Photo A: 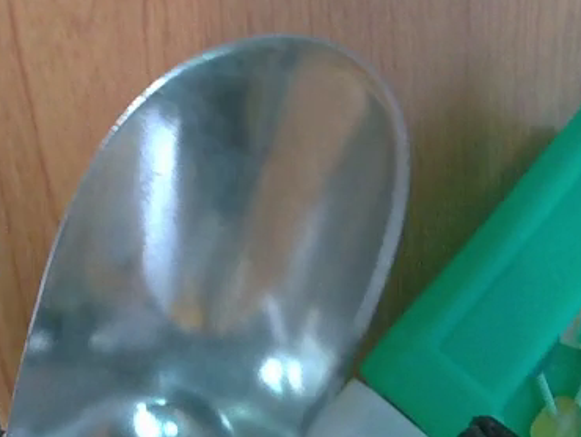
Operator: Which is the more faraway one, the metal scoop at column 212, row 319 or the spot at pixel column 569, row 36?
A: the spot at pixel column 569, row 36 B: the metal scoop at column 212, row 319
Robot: A: the spot at pixel column 569, row 36
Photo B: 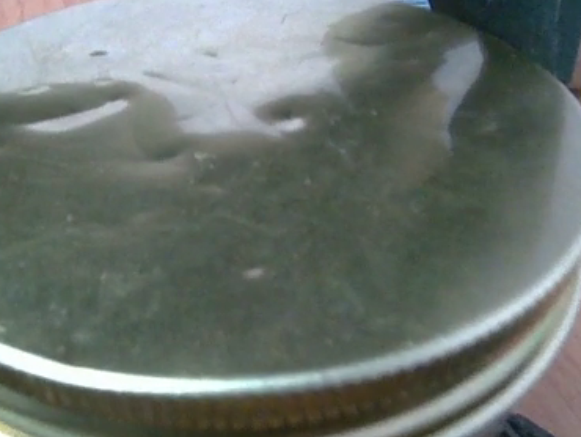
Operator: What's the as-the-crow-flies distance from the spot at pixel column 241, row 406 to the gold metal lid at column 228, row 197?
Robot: 2.1 cm
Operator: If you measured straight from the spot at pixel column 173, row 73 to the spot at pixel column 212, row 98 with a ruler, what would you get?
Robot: 0.8 cm
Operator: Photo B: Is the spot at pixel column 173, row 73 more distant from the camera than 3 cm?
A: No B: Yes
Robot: B: Yes
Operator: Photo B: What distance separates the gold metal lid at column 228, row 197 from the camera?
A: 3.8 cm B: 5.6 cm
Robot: B: 5.6 cm
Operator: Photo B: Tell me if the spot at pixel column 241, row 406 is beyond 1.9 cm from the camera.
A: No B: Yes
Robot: B: Yes
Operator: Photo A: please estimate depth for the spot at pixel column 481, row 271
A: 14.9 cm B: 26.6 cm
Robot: A: 14.9 cm
